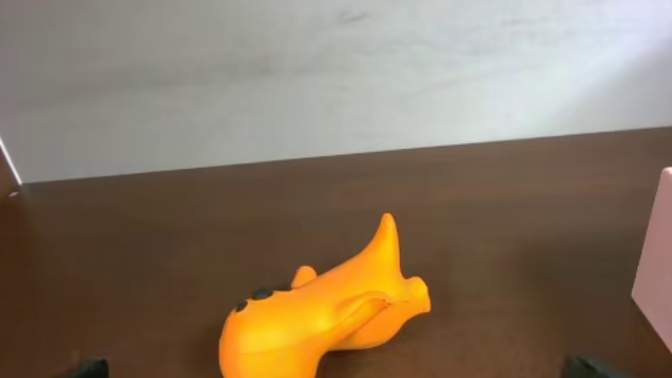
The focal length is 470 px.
deeper object, pixel (459, 338) vs pixel (479, 68) ... pixel (479, 68)
pixel (245, 158) z-depth ... 25 inches
Distance (pixel (528, 242), pixel (245, 158)) ... 15 inches
pixel (48, 129) range from camera ... 25 inches
